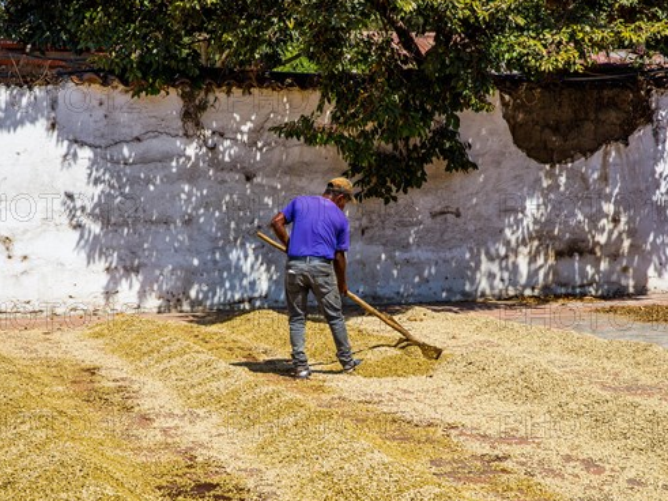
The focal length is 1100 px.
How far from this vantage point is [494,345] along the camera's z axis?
1036 centimetres

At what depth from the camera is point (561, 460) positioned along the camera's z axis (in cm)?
612

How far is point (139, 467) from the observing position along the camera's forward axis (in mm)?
5952

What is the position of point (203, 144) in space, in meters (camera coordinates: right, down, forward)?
(-1.54, -1.25, 12.99)

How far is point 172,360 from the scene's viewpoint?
30.5ft

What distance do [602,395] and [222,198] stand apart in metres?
6.59

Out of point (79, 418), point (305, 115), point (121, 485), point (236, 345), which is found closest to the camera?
point (121, 485)

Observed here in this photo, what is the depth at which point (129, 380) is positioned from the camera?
877cm

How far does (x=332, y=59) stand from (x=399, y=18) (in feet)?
2.65

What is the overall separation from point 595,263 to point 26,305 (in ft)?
23.8

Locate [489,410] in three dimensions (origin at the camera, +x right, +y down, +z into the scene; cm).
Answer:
(106, 109, 748)

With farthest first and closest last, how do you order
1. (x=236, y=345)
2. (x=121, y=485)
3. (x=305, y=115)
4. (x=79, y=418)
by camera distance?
(x=305, y=115) → (x=236, y=345) → (x=79, y=418) → (x=121, y=485)

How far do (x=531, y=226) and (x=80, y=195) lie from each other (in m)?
5.72

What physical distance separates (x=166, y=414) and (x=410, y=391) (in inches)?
73.3

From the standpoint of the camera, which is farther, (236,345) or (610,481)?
(236,345)

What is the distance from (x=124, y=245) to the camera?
42.0 feet

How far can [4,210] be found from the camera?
12372mm

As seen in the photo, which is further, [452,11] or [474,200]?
[474,200]

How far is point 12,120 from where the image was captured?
12388 millimetres

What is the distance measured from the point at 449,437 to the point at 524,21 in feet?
20.9

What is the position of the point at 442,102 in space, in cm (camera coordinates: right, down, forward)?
(123, -166, 1230)

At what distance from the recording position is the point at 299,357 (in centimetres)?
855
